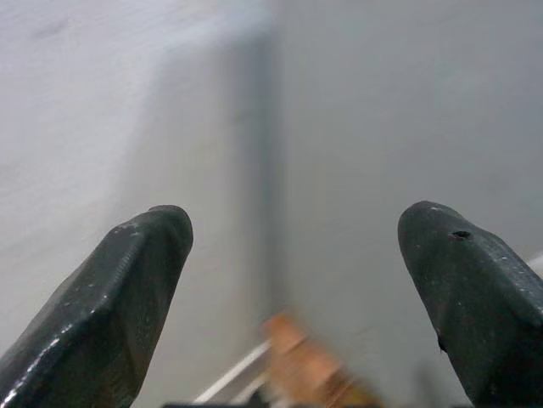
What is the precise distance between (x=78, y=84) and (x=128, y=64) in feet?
0.199

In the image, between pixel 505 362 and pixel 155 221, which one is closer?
pixel 505 362

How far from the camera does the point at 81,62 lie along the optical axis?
14.48 inches

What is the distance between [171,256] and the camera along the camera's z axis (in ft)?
0.290

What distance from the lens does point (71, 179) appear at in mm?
410

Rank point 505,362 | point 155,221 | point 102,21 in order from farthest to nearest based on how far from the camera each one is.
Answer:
point 102,21, point 155,221, point 505,362

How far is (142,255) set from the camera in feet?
0.235

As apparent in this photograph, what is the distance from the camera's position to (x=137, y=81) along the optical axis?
1.368 feet

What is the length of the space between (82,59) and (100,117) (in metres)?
0.064

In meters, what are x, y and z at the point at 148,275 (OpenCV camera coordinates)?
(-0.026, 0.015, 0.073)

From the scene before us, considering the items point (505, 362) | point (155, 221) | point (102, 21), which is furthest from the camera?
point (102, 21)

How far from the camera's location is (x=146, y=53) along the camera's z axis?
41.0 centimetres

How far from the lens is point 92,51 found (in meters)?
0.370

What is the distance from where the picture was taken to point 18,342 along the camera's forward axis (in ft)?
0.192

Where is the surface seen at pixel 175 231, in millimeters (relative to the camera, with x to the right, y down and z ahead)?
(-26, 8, 92)

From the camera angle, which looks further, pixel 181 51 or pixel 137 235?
pixel 181 51

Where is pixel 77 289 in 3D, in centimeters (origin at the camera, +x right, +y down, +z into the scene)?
(-3.5, 1.5, 6.2)

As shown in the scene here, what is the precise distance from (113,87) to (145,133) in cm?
7.0

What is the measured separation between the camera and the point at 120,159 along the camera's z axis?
0.442 m

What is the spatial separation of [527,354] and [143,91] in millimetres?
452

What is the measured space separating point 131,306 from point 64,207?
0.418 m

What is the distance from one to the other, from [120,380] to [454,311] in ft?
0.229

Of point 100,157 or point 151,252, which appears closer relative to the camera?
point 151,252
